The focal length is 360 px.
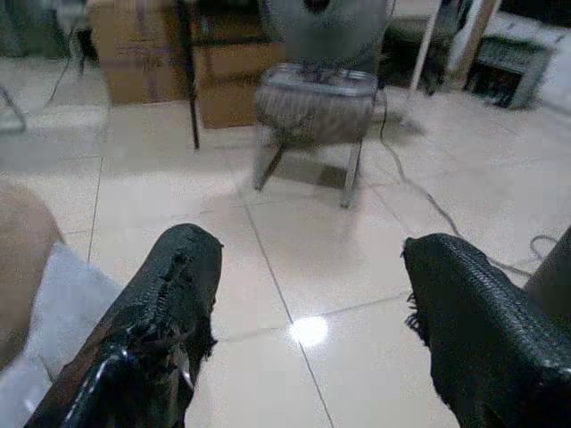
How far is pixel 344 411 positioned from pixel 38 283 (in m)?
0.687

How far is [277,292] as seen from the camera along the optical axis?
1070 mm

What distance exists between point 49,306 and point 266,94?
0.890 meters

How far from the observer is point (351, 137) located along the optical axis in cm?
119.9

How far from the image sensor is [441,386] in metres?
0.081

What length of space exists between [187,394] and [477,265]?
0.064 m

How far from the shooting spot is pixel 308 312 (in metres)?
1.024

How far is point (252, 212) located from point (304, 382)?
645 mm

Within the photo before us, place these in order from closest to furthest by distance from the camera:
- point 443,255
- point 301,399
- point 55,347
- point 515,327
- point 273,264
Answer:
point 515,327
point 443,255
point 55,347
point 301,399
point 273,264

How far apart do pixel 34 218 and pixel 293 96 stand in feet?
2.653

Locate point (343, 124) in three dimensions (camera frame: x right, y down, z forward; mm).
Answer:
(188, -278, 1177)

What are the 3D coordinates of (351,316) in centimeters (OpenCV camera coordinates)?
(18.3, 29.7, 102.2)

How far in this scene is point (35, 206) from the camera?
0.792m

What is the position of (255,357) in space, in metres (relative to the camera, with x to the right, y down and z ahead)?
(-0.076, 0.372, 0.920)

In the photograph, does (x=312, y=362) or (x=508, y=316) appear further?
(x=312, y=362)

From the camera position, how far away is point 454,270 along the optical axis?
7.7 cm

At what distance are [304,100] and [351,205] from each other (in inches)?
17.67

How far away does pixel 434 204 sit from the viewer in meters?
1.435

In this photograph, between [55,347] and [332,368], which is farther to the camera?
[332,368]

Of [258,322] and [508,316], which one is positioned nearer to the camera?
[508,316]

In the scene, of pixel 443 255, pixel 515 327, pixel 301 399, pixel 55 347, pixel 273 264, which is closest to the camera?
pixel 515 327

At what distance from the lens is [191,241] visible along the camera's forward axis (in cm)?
8.4

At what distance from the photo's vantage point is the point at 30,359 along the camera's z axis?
1.736 ft
